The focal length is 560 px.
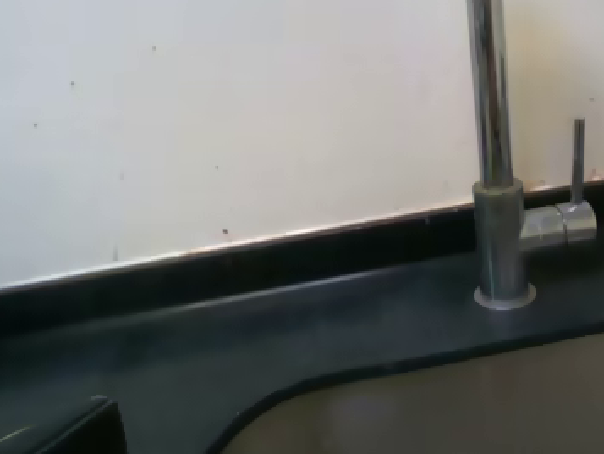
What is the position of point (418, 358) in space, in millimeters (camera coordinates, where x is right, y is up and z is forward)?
(84, -94, 388)

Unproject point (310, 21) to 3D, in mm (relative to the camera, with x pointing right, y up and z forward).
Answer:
(9, 170, 468)

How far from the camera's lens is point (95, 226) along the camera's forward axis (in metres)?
0.54

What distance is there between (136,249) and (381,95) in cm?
26.9

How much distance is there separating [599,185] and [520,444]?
25.4 centimetres

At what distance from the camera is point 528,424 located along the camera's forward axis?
1.286ft

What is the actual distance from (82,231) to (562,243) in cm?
42.5

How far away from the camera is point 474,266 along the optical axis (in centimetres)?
48.9

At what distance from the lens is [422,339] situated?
1.337ft

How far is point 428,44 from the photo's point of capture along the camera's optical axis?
1.532 ft

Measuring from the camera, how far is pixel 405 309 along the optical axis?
1.479 ft

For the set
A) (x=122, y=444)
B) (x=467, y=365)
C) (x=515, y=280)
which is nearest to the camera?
(x=122, y=444)

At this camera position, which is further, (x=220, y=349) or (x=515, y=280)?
(x=220, y=349)

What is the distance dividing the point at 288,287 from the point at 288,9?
0.803ft

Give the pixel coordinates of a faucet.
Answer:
(488,122)

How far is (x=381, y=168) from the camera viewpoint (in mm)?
507

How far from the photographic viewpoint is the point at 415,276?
0.50 m

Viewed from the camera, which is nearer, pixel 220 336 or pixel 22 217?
pixel 220 336
